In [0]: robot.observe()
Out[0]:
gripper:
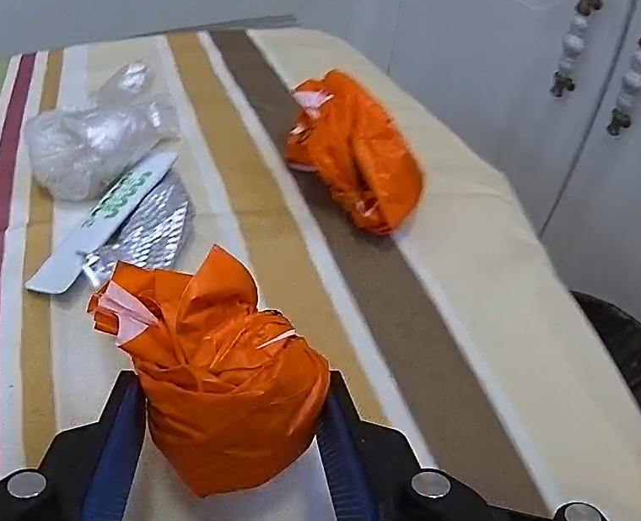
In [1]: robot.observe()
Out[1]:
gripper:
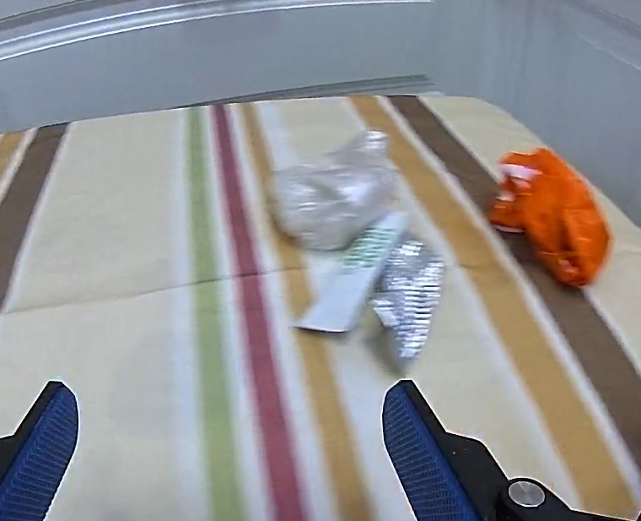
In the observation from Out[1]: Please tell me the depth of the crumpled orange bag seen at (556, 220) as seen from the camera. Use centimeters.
23.6 cm
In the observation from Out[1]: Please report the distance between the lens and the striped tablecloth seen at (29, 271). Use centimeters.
24.0 cm
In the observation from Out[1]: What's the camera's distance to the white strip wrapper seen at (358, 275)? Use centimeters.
23.6 cm
